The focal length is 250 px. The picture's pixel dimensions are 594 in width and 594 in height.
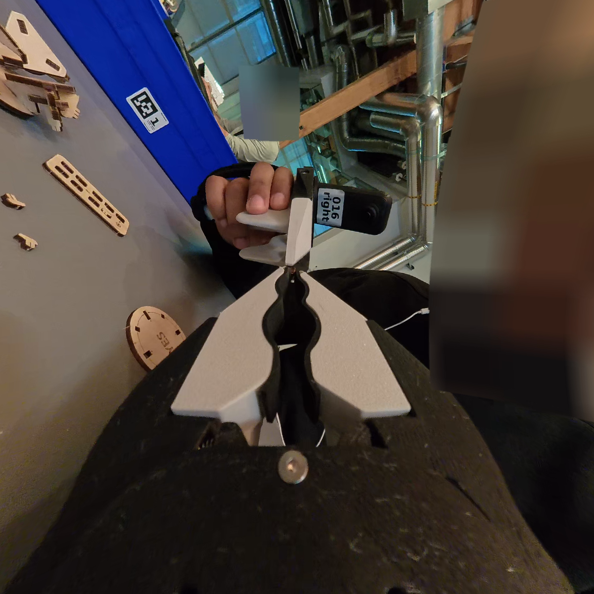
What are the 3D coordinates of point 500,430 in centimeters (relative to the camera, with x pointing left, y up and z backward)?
(-20.7, -13.6, -25.5)

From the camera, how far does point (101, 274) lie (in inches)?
5.67

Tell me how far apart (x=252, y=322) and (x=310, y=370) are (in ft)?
0.098

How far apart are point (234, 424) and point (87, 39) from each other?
431mm

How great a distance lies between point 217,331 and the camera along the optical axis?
90mm

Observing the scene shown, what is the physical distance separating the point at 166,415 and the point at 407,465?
0.057 metres

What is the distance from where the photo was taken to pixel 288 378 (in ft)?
1.134

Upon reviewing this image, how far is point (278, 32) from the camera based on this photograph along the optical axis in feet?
15.404

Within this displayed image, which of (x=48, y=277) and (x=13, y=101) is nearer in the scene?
(x=48, y=277)

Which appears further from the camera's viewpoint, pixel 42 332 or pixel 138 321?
pixel 138 321

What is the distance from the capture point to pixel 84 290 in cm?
12.7

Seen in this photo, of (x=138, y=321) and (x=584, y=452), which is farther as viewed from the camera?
(x=584, y=452)

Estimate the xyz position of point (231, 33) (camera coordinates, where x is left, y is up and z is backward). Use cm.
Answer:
(130.5, 528.5, -499.4)

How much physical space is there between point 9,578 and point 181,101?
418 mm

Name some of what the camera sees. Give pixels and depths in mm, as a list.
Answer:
- slotted strip (85,194): 162 mm
- part-built wooden assembly (29,80): 135 mm
- round wooden disc (151,337): 153 mm

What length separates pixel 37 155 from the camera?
0.145m

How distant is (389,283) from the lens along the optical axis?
15.64 inches

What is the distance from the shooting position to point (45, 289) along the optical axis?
0.355ft
